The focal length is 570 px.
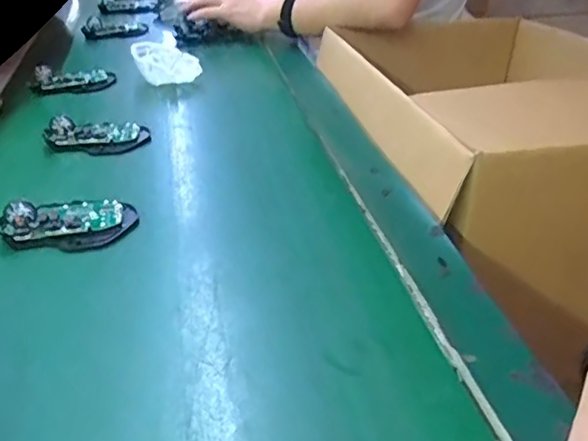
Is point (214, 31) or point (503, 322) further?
point (214, 31)

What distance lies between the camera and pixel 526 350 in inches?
14.62

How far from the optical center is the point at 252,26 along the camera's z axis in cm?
113.3

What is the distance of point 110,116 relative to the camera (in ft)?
2.556

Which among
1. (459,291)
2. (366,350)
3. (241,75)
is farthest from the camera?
(241,75)

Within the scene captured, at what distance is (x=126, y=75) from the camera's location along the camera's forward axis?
3.086 feet

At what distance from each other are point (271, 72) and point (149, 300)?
624 mm

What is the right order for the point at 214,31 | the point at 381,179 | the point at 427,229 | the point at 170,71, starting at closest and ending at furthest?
the point at 427,229
the point at 381,179
the point at 170,71
the point at 214,31

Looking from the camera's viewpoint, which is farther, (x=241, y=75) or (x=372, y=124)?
(x=241, y=75)

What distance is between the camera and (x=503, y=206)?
551 millimetres

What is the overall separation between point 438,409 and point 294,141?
1.306 feet

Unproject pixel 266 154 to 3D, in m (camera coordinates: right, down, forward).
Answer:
(-0.032, -0.078, 0.665)

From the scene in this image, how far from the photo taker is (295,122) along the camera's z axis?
73.7 centimetres

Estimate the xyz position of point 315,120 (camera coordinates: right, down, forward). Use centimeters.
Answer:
(2.9, -13.3, 75.1)

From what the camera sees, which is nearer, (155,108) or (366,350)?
(366,350)

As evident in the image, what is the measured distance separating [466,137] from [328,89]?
0.221m

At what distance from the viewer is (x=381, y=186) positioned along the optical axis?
23.21 inches

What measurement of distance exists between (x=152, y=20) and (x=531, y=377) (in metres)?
1.223

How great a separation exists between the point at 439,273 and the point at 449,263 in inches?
0.69

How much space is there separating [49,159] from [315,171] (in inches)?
12.34

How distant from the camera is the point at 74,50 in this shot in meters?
1.135

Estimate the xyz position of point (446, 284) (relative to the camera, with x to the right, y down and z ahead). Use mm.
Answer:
(119, 50, 441)

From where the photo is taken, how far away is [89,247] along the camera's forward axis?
1.620ft
